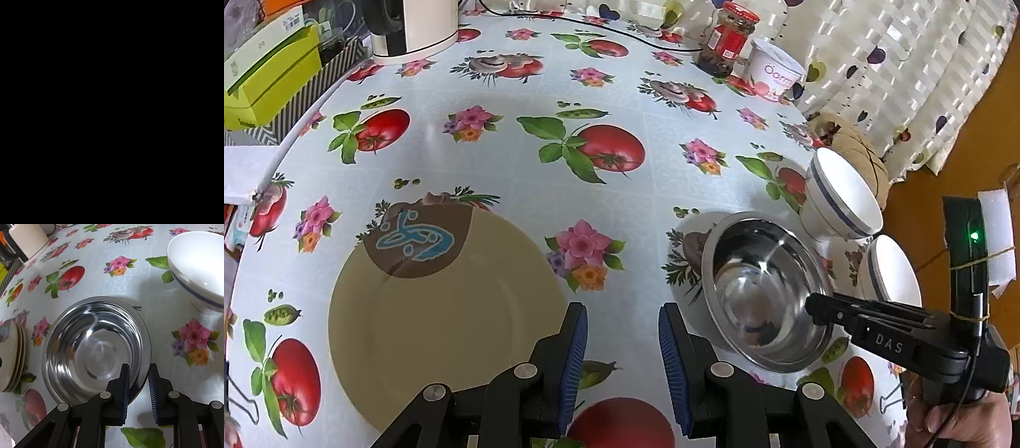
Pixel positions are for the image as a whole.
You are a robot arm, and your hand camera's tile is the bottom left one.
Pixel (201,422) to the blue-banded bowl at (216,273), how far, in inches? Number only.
6.1
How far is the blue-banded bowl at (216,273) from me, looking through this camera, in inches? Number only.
4.5
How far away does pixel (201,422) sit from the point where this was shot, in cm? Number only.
5.6
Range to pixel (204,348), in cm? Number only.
12.9
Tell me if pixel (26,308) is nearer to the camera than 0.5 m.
Yes
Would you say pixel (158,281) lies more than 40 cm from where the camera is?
No
